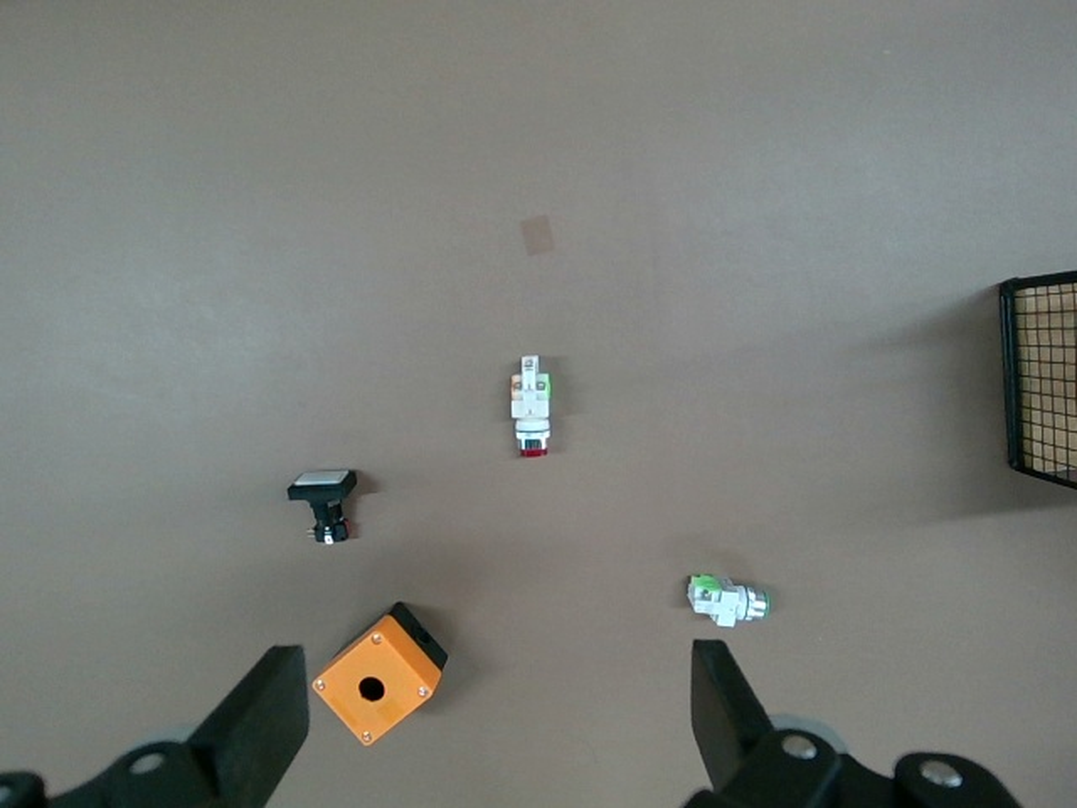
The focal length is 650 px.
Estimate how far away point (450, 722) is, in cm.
59.4
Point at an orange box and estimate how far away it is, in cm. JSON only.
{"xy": [377, 672], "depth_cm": 52.6}
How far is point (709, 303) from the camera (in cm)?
53.9
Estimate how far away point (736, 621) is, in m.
0.57
